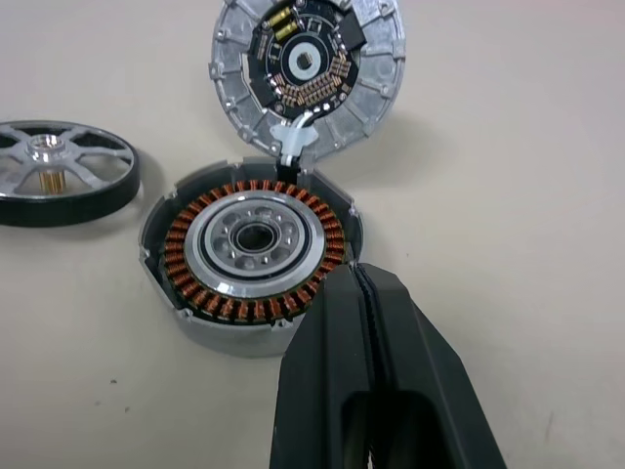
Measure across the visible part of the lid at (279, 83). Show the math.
Actual size ≈ 9.0 cm
Endpoints: (215, 83), (399, 83)
Size in the image = 399 - 215 = 184 px
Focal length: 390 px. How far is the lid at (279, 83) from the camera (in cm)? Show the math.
Distance from the camera = focal length * actual size / size in the image = 390 * 9.0 / 184 = 19.1 cm
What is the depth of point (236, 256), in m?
0.16
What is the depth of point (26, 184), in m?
0.19
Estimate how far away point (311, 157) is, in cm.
18.7
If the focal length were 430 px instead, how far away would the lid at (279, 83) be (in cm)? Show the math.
Distance from the camera = focal length * actual size / size in the image = 430 * 9.0 / 184 = 21.0 cm
